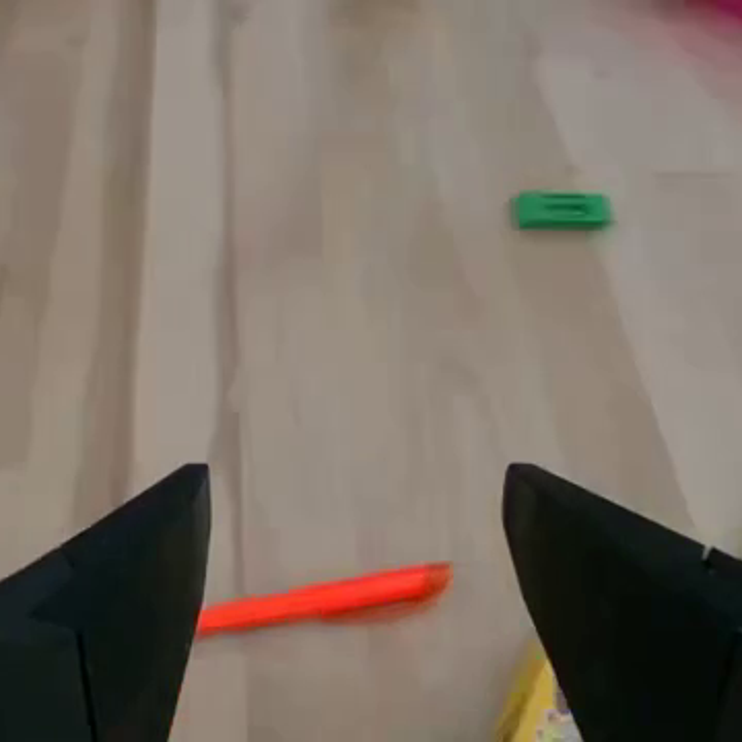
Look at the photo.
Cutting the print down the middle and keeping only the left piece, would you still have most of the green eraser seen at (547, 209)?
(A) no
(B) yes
A
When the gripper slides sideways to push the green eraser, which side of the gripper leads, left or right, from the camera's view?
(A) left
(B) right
B
